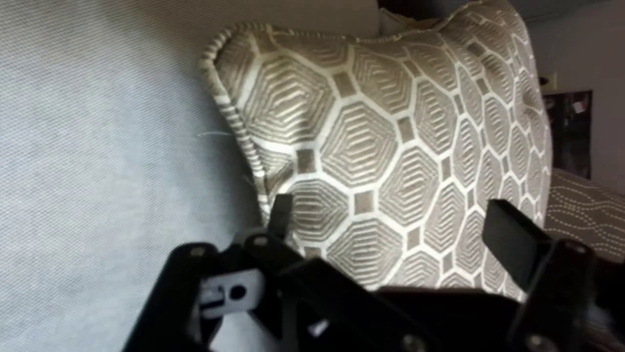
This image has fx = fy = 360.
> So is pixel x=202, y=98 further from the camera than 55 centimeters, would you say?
nope
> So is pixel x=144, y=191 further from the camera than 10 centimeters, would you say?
yep
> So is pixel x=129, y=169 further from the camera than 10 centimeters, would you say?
yep
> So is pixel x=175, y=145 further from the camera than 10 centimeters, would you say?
yep
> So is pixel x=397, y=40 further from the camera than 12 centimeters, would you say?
yep
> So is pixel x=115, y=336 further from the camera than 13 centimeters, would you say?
yep
